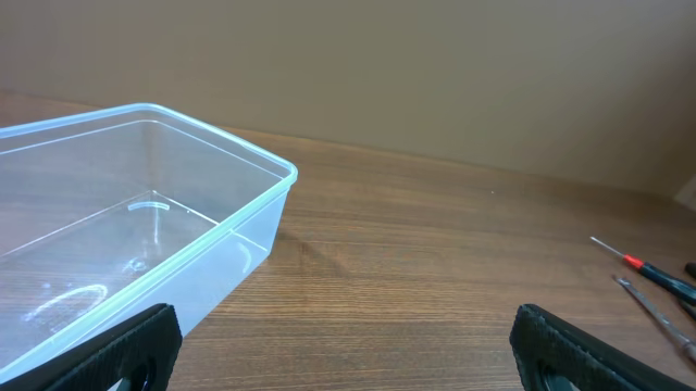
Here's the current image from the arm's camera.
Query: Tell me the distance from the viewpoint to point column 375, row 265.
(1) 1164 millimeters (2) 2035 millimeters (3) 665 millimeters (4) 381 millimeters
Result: (4) 381 millimeters
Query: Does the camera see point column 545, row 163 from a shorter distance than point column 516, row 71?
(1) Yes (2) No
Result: (2) No
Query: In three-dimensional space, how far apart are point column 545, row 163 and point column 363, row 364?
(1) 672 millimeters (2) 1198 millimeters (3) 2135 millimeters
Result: (1) 672 millimeters
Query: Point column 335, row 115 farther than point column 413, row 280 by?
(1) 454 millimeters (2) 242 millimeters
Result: (2) 242 millimeters
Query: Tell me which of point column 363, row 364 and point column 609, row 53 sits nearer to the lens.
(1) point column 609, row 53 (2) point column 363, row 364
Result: (2) point column 363, row 364
